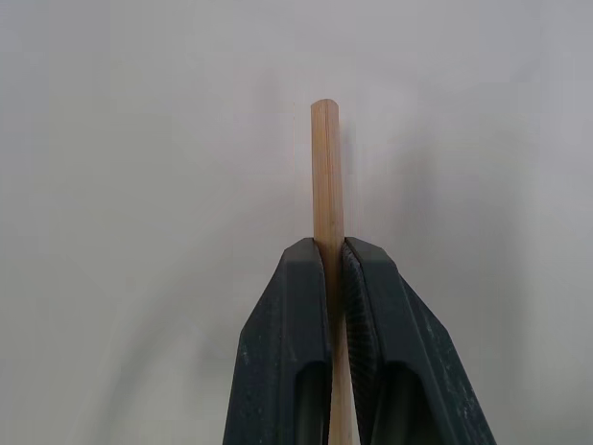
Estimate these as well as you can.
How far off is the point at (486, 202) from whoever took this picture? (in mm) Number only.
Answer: 129
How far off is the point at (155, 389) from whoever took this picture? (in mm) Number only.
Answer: 107
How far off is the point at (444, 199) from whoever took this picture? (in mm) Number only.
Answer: 128
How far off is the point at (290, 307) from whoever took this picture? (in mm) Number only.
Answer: 67
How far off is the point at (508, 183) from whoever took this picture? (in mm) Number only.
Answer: 132
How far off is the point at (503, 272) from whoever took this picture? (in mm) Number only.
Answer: 121
